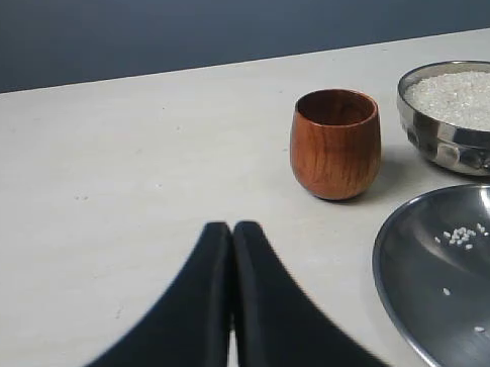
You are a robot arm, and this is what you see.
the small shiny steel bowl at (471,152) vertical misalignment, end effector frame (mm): down 83
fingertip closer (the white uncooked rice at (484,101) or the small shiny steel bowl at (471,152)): small shiny steel bowl
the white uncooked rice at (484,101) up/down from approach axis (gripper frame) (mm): down 61
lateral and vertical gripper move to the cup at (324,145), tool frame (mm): right 74 and down 75
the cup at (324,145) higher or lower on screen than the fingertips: higher
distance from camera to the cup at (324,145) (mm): 380
